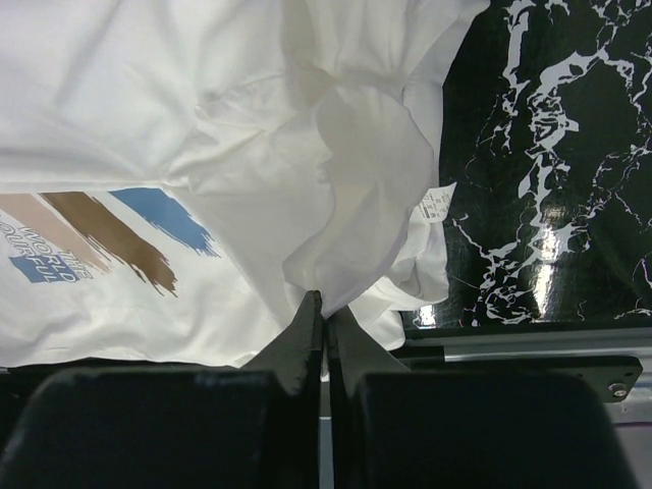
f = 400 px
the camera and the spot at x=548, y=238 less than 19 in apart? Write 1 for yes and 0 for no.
1
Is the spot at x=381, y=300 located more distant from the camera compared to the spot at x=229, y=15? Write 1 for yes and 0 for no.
1
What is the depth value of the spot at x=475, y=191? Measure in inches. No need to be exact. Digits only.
10
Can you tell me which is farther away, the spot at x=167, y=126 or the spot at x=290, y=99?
spot at x=167, y=126
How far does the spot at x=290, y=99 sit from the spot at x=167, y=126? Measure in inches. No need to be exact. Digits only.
3
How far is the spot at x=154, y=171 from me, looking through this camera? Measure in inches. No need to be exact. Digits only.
10
